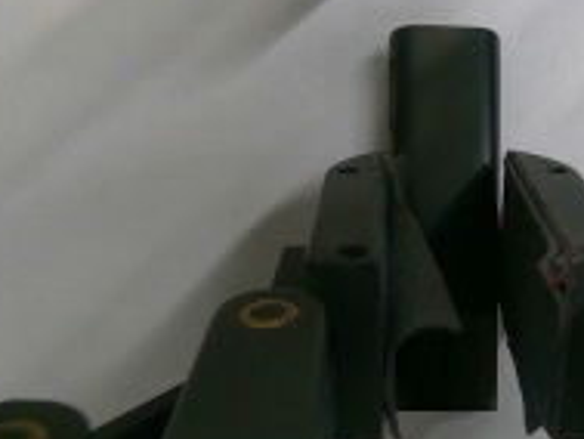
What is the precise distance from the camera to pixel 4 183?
119mm

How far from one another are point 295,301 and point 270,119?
4.6cm

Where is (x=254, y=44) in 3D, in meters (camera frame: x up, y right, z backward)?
(0.030, -0.006, -0.121)

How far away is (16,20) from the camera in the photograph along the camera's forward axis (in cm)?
12.6

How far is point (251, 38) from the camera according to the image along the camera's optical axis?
0.396ft

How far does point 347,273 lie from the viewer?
0.078 meters

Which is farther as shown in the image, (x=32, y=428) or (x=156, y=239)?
(x=156, y=239)

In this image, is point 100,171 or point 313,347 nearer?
point 313,347

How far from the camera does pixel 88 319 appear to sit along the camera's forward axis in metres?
0.112

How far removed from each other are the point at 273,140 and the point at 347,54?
0.020 meters

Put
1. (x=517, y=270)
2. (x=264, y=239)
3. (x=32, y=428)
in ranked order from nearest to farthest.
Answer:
(x=32, y=428) < (x=517, y=270) < (x=264, y=239)

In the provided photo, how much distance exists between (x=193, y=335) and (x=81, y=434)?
0.046m

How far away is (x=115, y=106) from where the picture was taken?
0.120 metres

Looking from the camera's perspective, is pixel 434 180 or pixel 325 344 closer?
pixel 325 344

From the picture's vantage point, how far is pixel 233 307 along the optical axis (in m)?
0.079

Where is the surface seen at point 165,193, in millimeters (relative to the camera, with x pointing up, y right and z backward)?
(4, -20, -116)

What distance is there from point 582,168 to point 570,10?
0.030 m

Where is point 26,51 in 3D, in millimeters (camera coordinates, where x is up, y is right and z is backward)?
(28, -44, -124)

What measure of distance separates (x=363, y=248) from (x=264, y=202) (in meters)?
0.036

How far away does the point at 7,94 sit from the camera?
0.123 metres

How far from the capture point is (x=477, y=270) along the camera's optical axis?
0.318ft

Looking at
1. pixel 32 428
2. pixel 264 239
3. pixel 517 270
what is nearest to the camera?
pixel 32 428

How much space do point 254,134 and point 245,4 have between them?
0.079 feet
